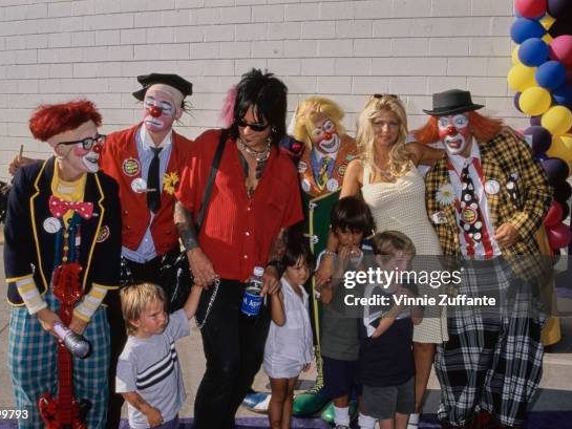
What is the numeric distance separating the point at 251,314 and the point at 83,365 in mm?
794

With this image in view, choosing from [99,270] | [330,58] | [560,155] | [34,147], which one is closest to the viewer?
[99,270]

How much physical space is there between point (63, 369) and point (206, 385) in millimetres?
647

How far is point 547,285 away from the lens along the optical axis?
3882mm

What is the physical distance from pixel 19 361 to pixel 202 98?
4.51m

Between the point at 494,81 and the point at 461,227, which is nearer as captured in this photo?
the point at 461,227

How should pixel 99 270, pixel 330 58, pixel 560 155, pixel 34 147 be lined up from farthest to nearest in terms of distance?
pixel 34 147
pixel 330 58
pixel 560 155
pixel 99 270

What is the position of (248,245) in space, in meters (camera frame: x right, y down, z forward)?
(-0.18, 0.15, 2.89)

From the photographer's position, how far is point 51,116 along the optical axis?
2719 mm

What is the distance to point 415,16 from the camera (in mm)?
5919

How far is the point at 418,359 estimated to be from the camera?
3.29 metres

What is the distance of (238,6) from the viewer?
648cm

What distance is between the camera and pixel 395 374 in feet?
9.93

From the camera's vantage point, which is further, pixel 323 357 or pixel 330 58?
pixel 330 58

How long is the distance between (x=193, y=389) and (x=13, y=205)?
72.5 inches

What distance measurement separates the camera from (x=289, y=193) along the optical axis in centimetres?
304

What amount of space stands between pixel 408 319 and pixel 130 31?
5.19 meters

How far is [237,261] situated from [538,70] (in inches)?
128

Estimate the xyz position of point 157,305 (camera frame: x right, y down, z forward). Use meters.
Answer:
(-0.57, 0.41, 2.77)

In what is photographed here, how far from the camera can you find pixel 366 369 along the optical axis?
3.04 m

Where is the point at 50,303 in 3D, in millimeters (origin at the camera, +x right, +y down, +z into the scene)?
(-1043, 396, 2750)

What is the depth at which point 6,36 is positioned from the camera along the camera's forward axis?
7.72 metres

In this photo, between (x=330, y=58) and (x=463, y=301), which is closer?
(x=463, y=301)
